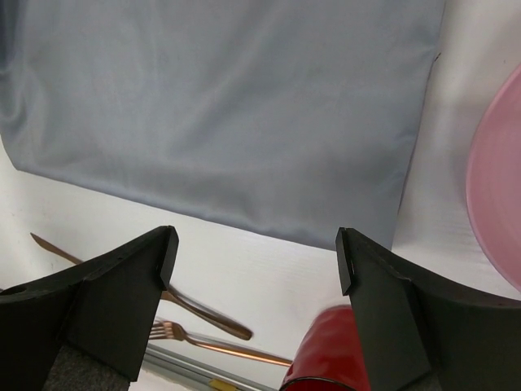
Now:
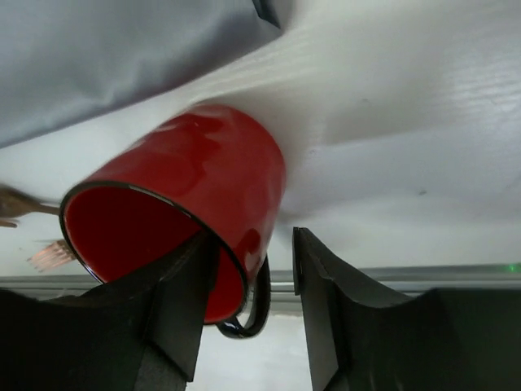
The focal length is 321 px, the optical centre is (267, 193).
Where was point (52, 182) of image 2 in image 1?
[204, 291]
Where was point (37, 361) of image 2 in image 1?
on the gripper
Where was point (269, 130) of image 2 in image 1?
hidden
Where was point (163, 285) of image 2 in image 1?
on the gripper
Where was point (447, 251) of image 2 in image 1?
out of view
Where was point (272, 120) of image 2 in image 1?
hidden
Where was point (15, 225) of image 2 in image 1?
hidden
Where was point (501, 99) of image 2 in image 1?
out of view
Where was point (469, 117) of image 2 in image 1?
out of view
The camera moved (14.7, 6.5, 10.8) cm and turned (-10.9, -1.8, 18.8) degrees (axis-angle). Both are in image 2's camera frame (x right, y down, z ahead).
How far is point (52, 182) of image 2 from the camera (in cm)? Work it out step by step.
In image 1: (204, 291)
Lens distortion: small
With the camera's turn undone = (204, 291) rotated by (10.9, 1.8, -18.8) degrees = (240, 240)
Shift in x = 240 − 52 = 188 px
Pixels from centre = 240 − 267 = -27 px
Depth = (focal length × move right − pixels from centre × move ahead) / shift = (321 × 14.7 − (-27) × 10.8) / 188 = (4718.7 − (-291.6)) / 188 = 5010.3 / 188 = 26.7 cm
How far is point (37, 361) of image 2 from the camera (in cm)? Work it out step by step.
In image 1: it moves with the camera, so can't triangulate
Estimated depth ≈ 4.2 cm
